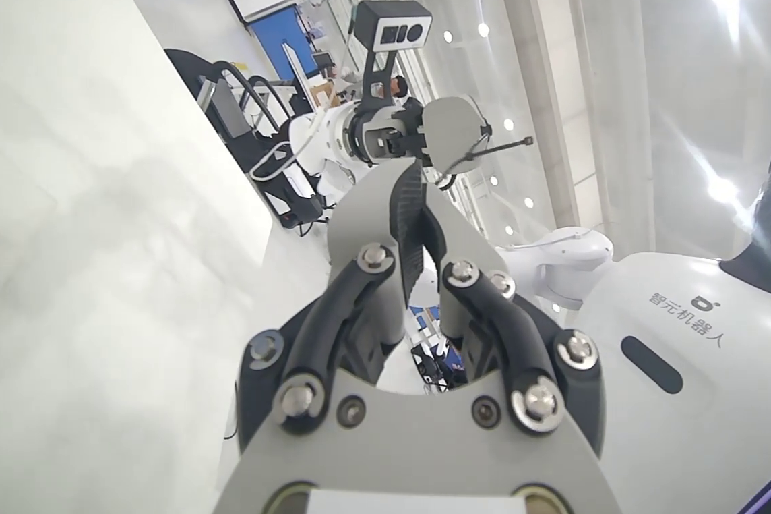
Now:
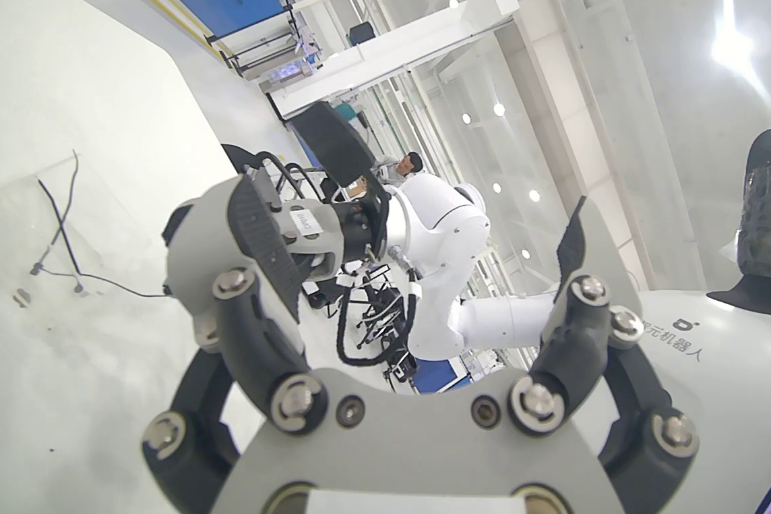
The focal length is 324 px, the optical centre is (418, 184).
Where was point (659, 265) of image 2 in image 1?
[616, 199]
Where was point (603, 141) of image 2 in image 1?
[585, 74]
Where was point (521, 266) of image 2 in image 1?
[489, 191]
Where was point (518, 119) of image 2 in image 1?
[502, 42]
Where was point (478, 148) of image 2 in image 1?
[457, 70]
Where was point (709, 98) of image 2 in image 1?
[699, 39]
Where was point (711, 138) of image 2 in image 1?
[692, 81]
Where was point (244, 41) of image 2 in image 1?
out of view
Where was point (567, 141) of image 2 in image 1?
[549, 71]
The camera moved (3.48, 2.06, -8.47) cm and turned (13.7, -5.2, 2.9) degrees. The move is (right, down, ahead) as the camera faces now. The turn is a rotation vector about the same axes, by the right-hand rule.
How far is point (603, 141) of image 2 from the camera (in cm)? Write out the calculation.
Match in image 1: (585, 74)
Lens distortion: small
Corrected for the turn = (585, 74) rotated by (-13.7, 5.2, -2.9) degrees = (610, 143)
Shift in x = 610 - 603 = 7 px, too small to triangulate
Estimated depth ~ 410.6 cm
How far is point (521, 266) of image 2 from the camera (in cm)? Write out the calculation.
Match in image 1: (489, 191)
Lens distortion: small
Corrected for the turn = (489, 191) rotated by (-13.7, 5.2, -2.9) degrees = (526, 267)
Shift in x = 526 - 521 = 5 px, too small to triangulate
Estimated depth ~ 623.5 cm
